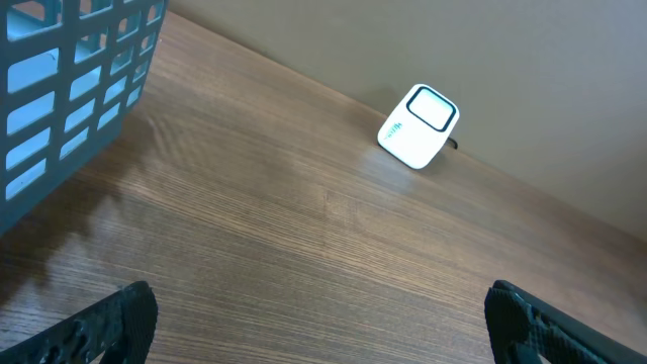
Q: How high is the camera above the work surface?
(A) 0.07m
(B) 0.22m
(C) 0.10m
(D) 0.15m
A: B
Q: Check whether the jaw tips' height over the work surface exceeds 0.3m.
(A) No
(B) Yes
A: A
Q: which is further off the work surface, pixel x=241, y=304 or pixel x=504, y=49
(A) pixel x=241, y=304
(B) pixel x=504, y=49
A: B
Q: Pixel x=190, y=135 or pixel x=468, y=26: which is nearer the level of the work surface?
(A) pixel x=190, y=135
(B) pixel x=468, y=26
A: A
